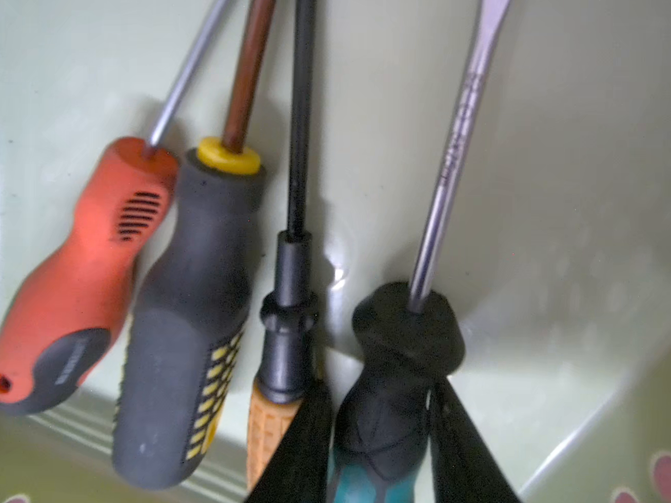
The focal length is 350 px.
[request] Compared with the screwdriver seen at x=66, y=317, does the tan ribbed handle seen at x=271, y=417 have more room between it and the photo's bottom edge?
A: no B: yes
[reply] A
[request] If you index the photo as a matrix with rows counted from the top, does the screwdriver seen at x=66, y=317 sit in an earlier row than the tan ribbed handle seen at x=271, y=417?
A: yes B: no
[reply] A
[request] Claim one: the screwdriver seen at x=66, y=317 sits left of the tan ribbed handle seen at x=271, y=417. Claim two: the screwdriver seen at x=66, y=317 sits right of the tan ribbed handle seen at x=271, y=417. Which claim is false, the first claim or the second claim?
A: the second claim B: the first claim
[reply] A
